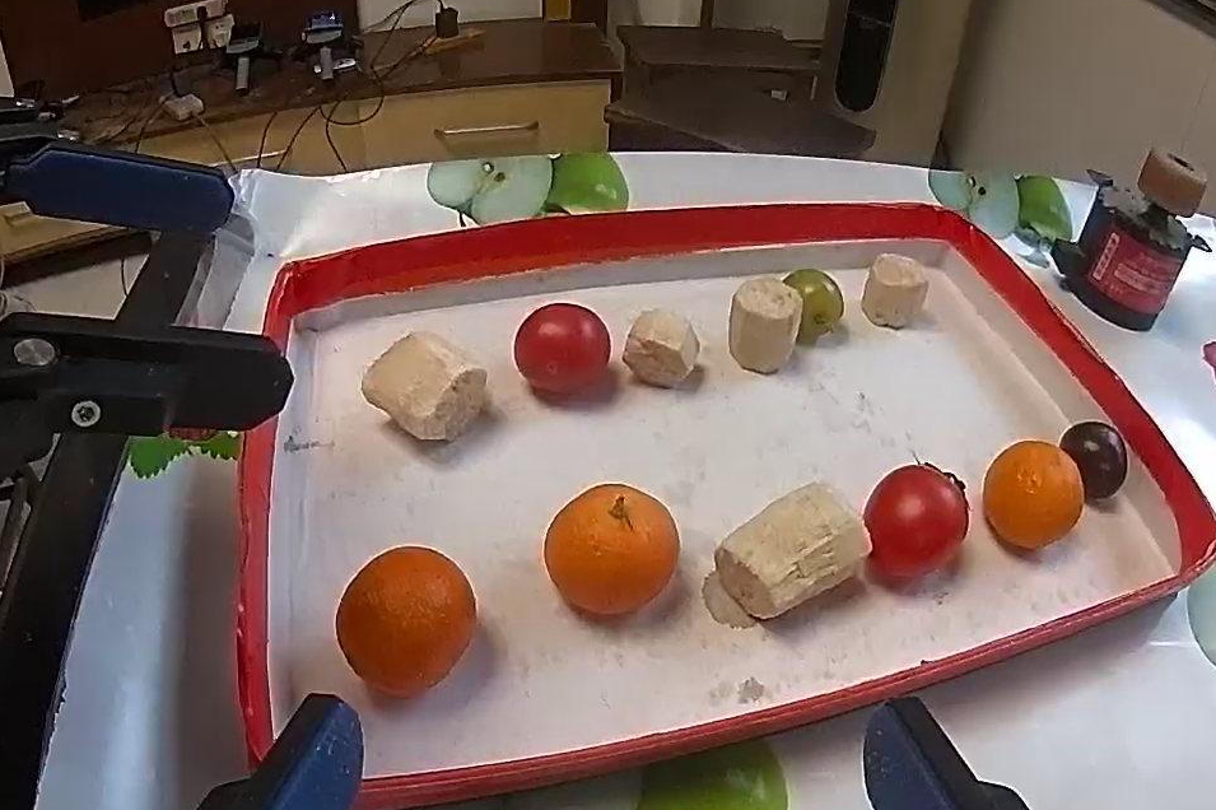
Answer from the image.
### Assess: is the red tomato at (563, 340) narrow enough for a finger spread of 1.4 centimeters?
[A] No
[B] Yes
A

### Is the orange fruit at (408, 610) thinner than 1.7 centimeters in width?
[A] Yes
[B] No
B

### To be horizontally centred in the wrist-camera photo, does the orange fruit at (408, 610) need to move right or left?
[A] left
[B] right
B

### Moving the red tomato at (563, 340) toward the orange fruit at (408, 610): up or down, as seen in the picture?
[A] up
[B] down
B

